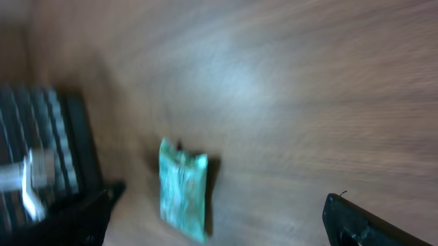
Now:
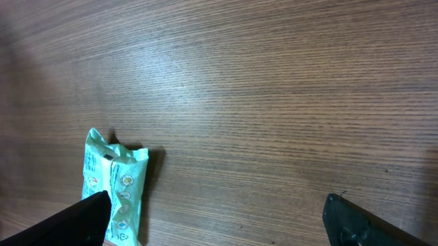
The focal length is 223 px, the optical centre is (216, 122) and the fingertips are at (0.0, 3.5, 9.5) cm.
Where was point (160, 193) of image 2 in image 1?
[220, 194]
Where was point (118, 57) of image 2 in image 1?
[182, 77]
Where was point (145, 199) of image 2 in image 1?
[208, 199]
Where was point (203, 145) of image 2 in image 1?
[253, 152]
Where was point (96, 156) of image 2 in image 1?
[168, 162]
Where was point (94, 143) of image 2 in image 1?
[166, 151]
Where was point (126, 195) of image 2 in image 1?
[192, 195]
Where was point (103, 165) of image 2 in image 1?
[173, 169]
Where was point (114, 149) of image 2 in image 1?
[181, 156]
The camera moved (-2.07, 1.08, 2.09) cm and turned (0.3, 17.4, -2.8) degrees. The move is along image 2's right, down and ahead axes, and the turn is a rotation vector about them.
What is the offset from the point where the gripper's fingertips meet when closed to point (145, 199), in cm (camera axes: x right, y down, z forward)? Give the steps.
Same point in image 1: (208, 199)
Lens distortion: small
Corrected for the turn = (208, 199) rotated by (-0.3, -17.4, 2.8) degrees = (133, 203)
Shift in x = 133 - 145 = -12 px
Pixels from centre = 133 - 216 = -83 px
Depth = (focal length · move right - pixels from centre · move ahead) / shift = (223 · (-2.07) - (-83) · 2.09) / (-12) = (-461.61 - (-173.47)) / (-12) = -288.14 / (-12) = 24.0 cm
Right of the camera ≈ -7.8 cm
Down from the camera ≈ 8.5 cm
From the fingertips = (right, down, depth) - fingertips = (-7.8, 8.5, 24.0) - (0.0, 3.5, 9.5) = (-7.8, 5.0, 14.5) cm
Would closing now pinch that exact spot? no
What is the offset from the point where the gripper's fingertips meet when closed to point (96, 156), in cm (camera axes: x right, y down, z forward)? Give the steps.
Same point in image 1: (168, 162)
Lens distortion: small
Corrected for the turn = (168, 162) rotated by (-0.3, -17.4, 2.8) degrees = (87, 164)
Shift in x = 87 - 96 = -9 px, too small to triangulate
Depth ≈ 22.1 cm
Right of the camera = (x - centre x) · depth / focal length = (96 - 216) · 22.1 / 223 = -11.9 cm
Down from the camera = (y - centre y) · depth / focal length = (156 - 122) · 22.1 / 223 = 3.4 cm
From the fingertips = (right, down, depth) - fingertips = (-11.9, 3.4, 22.1) - (0.0, 3.5, 9.5) = (-11.9, -0.1, 12.6) cm
Would closing now pinch that exact spot? no
